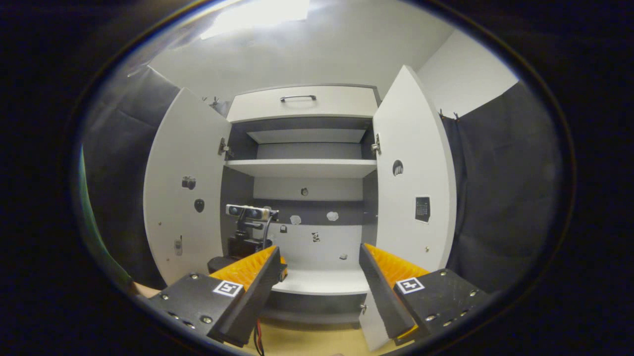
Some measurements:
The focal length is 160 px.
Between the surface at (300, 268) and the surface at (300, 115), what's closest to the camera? surface at (300, 115)
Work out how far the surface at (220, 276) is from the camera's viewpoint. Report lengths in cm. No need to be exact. 8
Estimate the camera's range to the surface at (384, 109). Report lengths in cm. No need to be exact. 35
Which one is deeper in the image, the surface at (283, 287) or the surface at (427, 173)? surface at (283, 287)
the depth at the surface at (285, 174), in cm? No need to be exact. 65
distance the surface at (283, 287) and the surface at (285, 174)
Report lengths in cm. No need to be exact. 51
